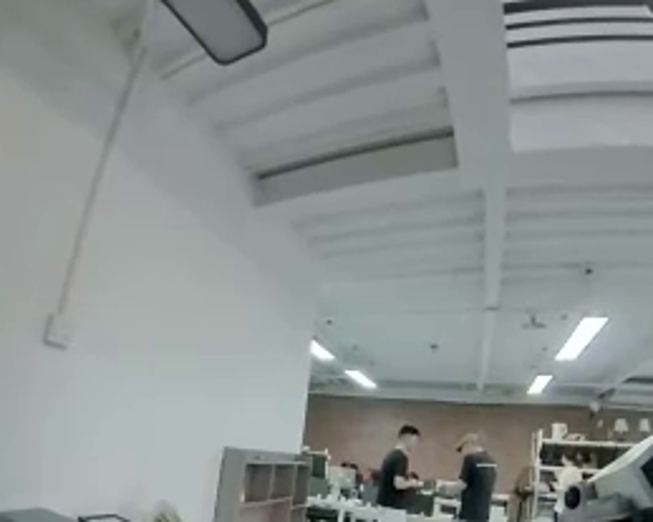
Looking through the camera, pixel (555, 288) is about 335.3 cm away.
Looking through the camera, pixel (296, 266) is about 282.3 cm away.
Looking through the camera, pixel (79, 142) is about 120.5 cm away.
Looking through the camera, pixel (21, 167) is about 97.7 cm away.
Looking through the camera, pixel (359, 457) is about 528.8 cm away.
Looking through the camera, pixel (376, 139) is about 213.5 cm away.
